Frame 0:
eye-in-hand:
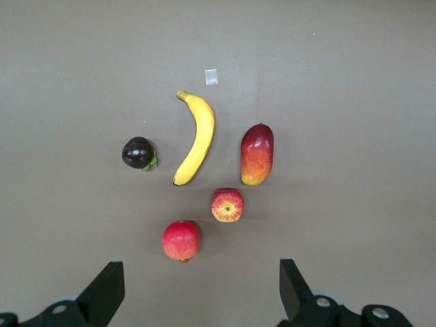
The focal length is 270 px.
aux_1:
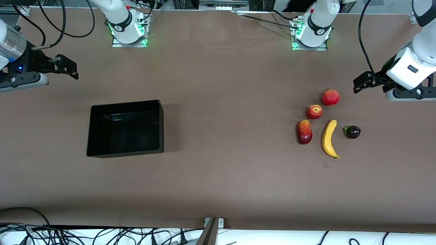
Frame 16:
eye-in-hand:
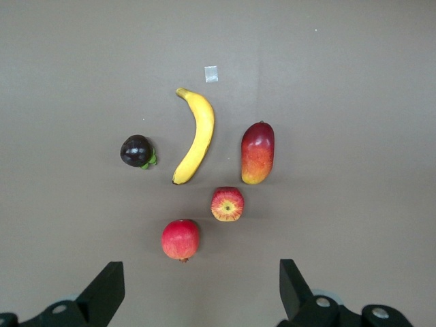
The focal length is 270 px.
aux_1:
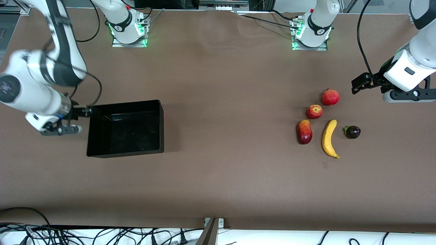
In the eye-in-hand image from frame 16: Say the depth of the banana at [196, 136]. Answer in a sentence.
The distance from the camera to the banana at [196, 136] is 50.5 cm.
